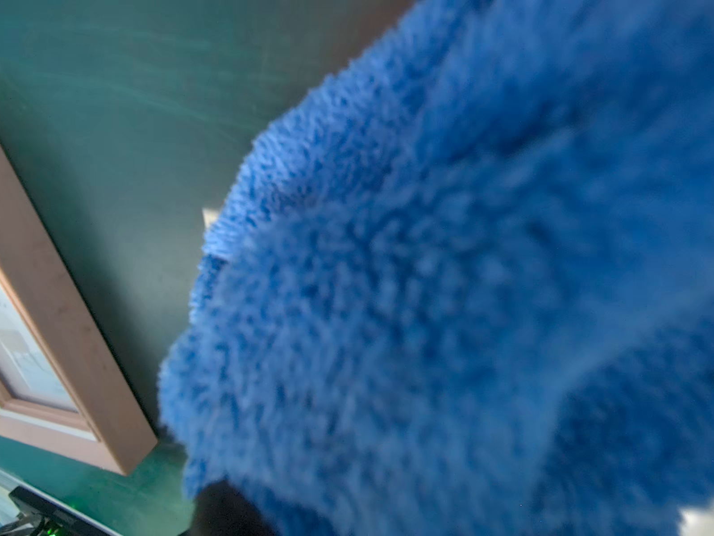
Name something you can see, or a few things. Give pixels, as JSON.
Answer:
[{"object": "blue plush cloth", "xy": [475, 278]}]

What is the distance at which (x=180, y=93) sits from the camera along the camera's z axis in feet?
0.292

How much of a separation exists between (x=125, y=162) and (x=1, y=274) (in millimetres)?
75

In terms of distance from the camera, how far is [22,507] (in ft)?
1.026

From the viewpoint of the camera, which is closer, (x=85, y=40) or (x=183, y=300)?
(x=85, y=40)

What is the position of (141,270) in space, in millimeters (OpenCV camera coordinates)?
(-93, 1, 124)

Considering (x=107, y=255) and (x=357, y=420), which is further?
(x=107, y=255)

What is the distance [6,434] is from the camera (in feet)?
0.626

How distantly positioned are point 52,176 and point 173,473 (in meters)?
0.177

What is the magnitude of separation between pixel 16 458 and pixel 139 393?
0.267m

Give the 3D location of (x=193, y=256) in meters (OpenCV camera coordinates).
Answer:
(-0.063, -0.004, 0.112)

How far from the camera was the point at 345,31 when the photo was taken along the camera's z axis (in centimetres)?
7.1

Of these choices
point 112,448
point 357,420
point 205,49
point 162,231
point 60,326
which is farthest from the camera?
point 112,448

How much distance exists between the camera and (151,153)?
10.0 cm

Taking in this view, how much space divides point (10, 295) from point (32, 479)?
0.314 meters

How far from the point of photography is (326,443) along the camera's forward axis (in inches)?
1.91

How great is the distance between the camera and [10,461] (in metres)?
0.292

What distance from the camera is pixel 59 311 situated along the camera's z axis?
0.438ft
